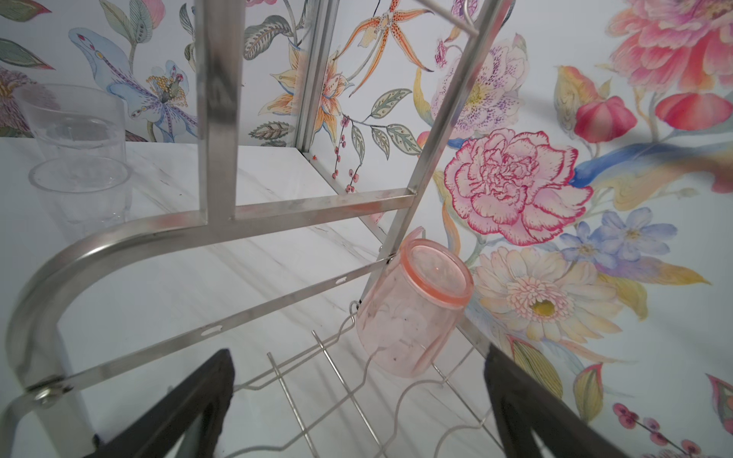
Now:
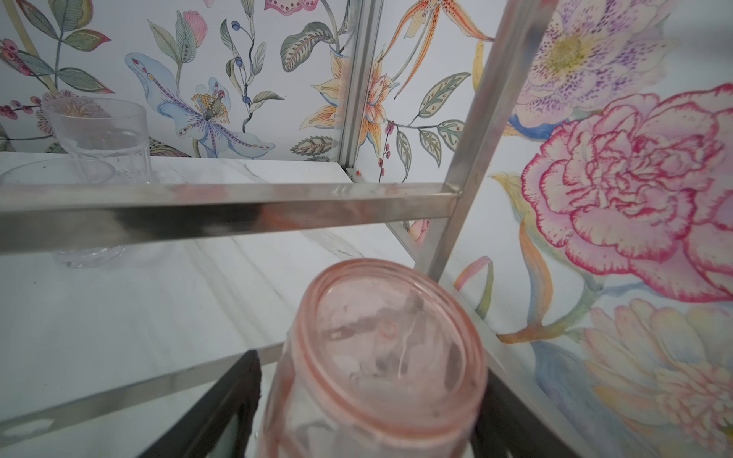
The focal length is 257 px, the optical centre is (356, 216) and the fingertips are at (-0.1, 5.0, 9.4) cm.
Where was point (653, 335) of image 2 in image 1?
[507, 265]
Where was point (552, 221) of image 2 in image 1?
[461, 202]
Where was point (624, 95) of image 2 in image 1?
[500, 128]
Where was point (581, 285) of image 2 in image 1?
[475, 241]
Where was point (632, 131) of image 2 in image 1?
[502, 150]
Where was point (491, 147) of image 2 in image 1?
[436, 160]
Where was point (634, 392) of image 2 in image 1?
[497, 297]
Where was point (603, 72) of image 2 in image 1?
[490, 111]
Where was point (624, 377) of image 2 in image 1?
[493, 290]
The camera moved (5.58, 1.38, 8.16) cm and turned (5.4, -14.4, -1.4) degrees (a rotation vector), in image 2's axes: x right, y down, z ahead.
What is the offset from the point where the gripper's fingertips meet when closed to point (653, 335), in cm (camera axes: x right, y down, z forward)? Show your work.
Same point in image 1: (507, 265)
Lens distortion: small
Corrected for the turn = (507, 265) rotated by (-5.4, 14.4, 1.4) degrees = (616, 310)
Disparity in x = 616 - 653 = -37 px
Pixels from centre = 616 - 356 = 260 px
Depth = (focal length * move right - pixels from centre * move ahead) / disparity = (257 * 5.58 - 260 * 8.16) / (-37) = (1434.06 - 2121.6) / (-37) = -687.54 / (-37) = 18.6 cm
Right of the camera: about 21.5 cm
Down from the camera: about 8.1 cm
Offset = (right, down, depth) - fingertips = (21.5, 8.1, 18.6) - (-0.1, 5.0, 9.4) = (21.6, 3.1, 9.2) cm
Between the fingers? no
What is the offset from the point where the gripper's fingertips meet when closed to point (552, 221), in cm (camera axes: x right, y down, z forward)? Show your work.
Same point in image 1: (461, 202)
Lens distortion: small
Corrected for the turn = (461, 202) rotated by (-5.4, 14.4, 1.4) degrees = (547, 230)
Disparity in y = 230 - 221 = 9 px, too small to triangulate
Depth: about 23.1 cm
Right of the camera = (x - centre x) * depth / focal length = (552 - 356) * 23.1 / 257 = 17.6 cm
Down from the camera = (y - centre y) * depth / focal length = (221 - 216) * 23.1 / 257 = 0.4 cm
Offset = (right, down, depth) - fingertips = (17.6, 0.4, 23.1) - (-0.1, 5.0, 9.4) = (17.7, -4.6, 13.7) cm
Between the fingers? no
